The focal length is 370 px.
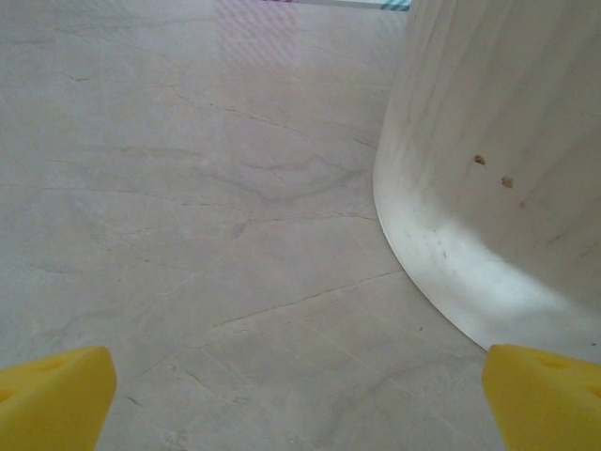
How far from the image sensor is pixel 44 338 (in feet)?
0.494

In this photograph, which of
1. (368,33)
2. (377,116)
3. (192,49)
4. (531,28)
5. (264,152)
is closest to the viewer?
(531,28)

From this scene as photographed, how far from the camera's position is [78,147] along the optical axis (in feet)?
0.728

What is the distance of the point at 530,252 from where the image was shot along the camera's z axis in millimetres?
113

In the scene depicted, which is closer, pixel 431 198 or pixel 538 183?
pixel 538 183

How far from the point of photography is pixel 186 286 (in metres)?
0.170

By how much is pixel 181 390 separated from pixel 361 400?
2.77 inches

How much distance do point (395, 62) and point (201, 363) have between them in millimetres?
284

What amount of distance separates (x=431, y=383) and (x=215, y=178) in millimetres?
152

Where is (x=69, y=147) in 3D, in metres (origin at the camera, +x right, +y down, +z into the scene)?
(-0.136, -0.048, 0.221)

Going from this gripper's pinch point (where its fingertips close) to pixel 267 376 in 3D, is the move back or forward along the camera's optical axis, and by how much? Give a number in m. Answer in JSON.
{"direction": "forward", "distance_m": 0.055}

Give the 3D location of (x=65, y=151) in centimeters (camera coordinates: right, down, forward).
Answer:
(-13.8, -4.5, 21.9)

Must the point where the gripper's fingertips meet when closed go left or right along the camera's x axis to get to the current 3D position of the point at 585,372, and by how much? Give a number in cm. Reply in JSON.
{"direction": "right", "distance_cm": 5.7}

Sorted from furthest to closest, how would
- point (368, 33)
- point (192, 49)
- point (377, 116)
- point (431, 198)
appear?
point (368, 33) → point (192, 49) → point (377, 116) → point (431, 198)

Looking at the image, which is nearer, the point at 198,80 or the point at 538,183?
the point at 538,183

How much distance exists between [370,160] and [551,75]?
0.146m

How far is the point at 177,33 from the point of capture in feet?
1.047

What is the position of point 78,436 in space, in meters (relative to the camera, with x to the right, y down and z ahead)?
(-0.047, 0.045, 0.079)

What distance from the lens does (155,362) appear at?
148mm

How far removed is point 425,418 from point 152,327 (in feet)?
0.385

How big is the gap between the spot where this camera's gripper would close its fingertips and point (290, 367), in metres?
0.062

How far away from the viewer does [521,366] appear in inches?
3.10

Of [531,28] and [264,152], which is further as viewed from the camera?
[264,152]

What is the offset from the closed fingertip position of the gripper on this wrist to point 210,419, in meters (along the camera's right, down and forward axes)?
(-0.032, 0.037, 0.044)

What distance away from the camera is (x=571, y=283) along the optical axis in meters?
0.107

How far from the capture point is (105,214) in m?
0.192

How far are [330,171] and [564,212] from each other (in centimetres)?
13.9
